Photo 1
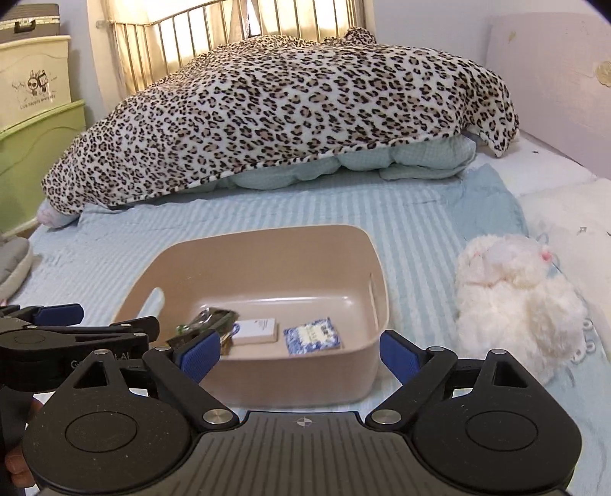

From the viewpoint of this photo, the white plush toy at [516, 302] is 9.9 in away.
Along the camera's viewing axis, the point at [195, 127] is 24.8 in out.
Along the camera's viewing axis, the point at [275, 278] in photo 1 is 16.3 in out.
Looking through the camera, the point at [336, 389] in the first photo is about 9.9 in away.
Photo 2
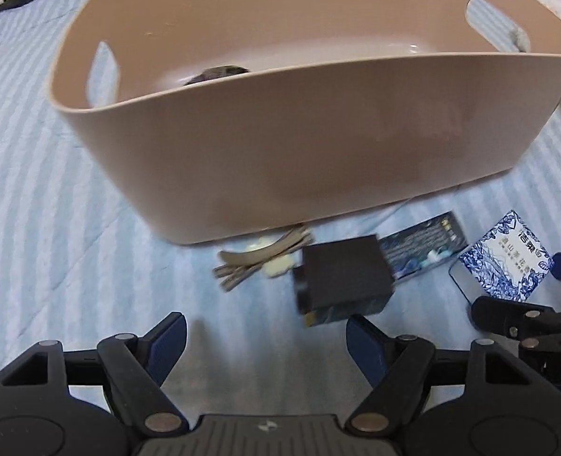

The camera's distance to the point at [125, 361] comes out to 3.2 in.
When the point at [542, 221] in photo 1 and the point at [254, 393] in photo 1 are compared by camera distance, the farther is the point at [542, 221] in photo 1.
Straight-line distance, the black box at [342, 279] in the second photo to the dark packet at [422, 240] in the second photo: 2.0 in.
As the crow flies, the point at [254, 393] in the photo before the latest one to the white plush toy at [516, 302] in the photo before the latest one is 11.6 in.
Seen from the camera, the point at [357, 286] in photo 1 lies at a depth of 15.4 in.
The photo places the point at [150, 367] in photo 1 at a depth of 3.0 in.
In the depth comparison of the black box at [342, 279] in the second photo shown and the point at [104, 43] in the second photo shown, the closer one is the black box at [342, 279] in the second photo shown.
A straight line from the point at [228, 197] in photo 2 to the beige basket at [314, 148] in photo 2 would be 1.8 in long.
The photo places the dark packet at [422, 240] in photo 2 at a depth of 6.8 in.
